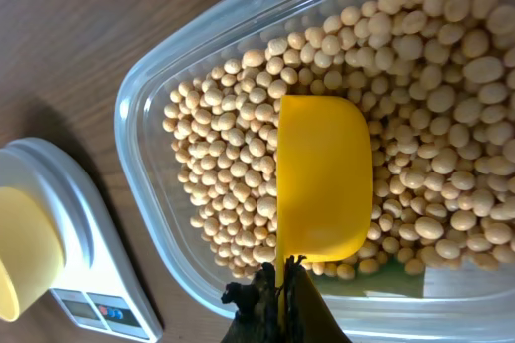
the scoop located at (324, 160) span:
2.2 inches.
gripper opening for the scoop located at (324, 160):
1.2 inches.
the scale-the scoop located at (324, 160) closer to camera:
The scoop.
